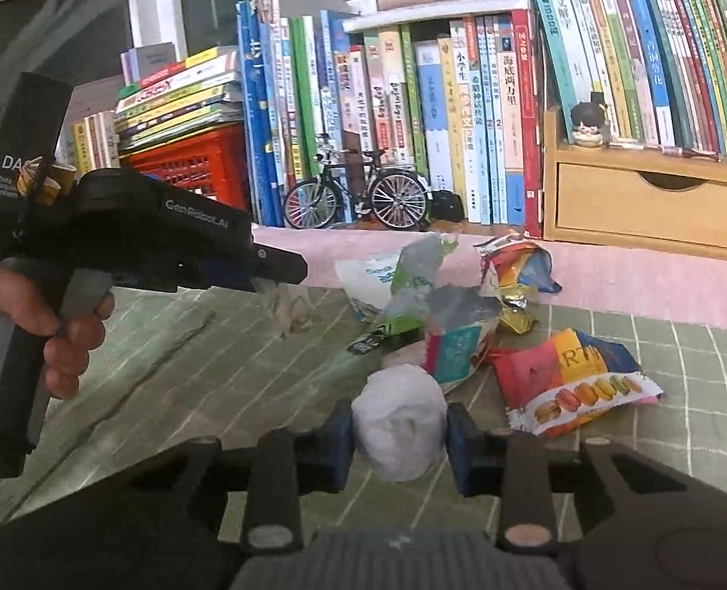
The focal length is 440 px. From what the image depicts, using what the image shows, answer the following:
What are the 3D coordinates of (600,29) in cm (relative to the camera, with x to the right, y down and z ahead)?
(23.5, -27.5, 34.3)

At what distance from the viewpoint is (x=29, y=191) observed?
12.9 centimetres

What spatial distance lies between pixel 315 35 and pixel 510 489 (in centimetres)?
50.3

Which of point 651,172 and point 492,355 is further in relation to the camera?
point 651,172

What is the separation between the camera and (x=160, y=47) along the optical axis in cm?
70.8

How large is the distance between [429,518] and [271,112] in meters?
0.46

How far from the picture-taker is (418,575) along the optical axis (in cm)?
4.8

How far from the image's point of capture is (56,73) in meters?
0.59

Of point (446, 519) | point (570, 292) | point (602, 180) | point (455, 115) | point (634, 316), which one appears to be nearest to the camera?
point (446, 519)

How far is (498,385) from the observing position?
0.733 ft

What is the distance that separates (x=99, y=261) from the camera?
171 mm

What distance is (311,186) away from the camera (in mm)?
508

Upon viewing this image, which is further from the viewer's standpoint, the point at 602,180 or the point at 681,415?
the point at 602,180

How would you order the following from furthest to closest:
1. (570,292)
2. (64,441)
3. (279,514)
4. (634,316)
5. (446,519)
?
(570,292), (634,316), (64,441), (446,519), (279,514)

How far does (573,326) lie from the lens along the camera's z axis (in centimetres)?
27.0

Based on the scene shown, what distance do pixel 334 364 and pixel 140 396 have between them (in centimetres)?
13.6

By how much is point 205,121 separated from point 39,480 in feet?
1.42

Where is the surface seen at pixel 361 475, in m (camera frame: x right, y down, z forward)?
(-0.002, 0.083, 0.193)

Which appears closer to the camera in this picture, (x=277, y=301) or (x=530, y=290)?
(x=277, y=301)

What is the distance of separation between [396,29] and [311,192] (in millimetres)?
214

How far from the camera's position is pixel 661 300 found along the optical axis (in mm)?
278

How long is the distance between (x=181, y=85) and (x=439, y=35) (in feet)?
1.11

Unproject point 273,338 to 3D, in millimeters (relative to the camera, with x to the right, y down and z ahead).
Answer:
(-65, 31, 311)
